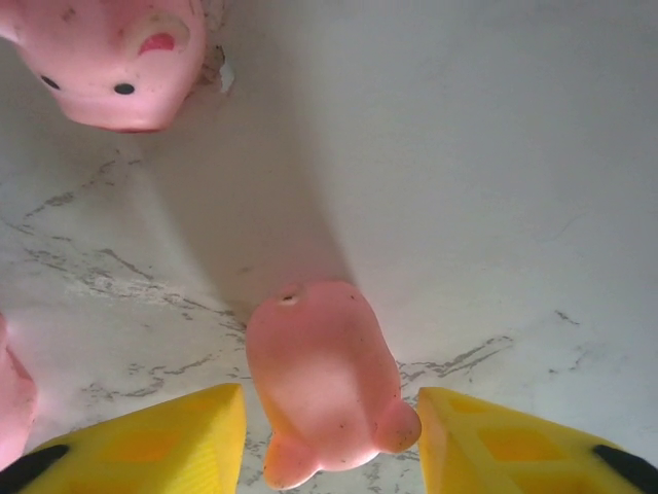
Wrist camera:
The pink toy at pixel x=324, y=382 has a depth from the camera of 0.08 meters.
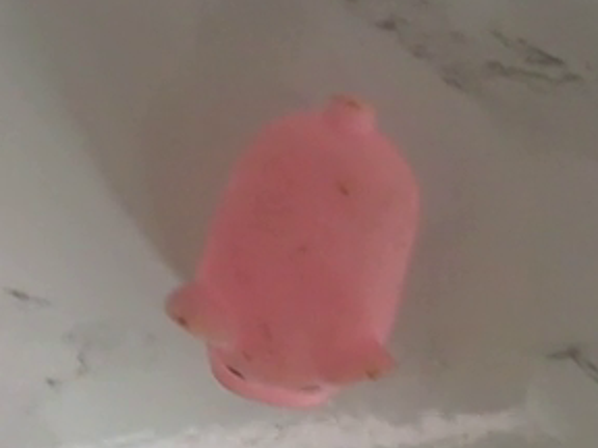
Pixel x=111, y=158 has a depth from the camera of 0.14 meters.
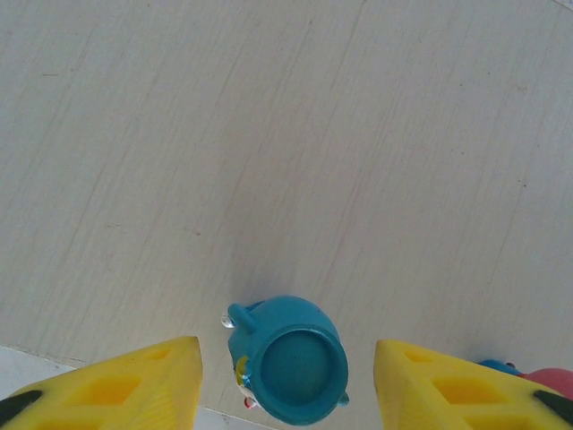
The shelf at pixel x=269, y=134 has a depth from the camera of 0.12 meters.
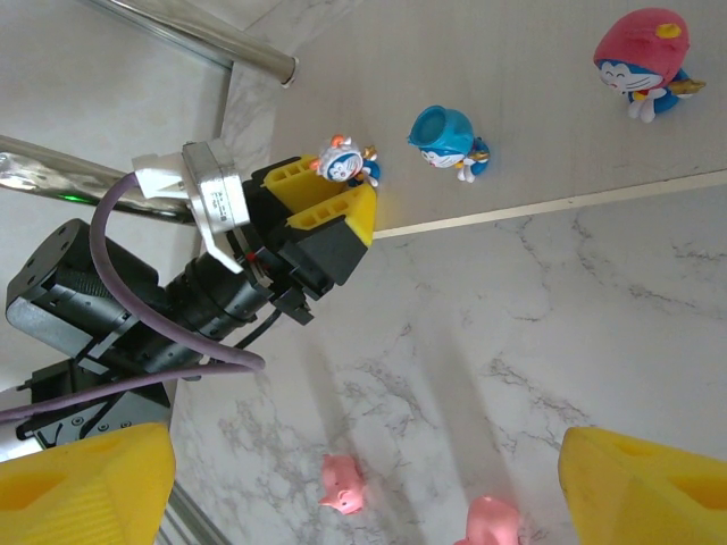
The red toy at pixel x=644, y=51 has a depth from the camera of 0.15 meters.
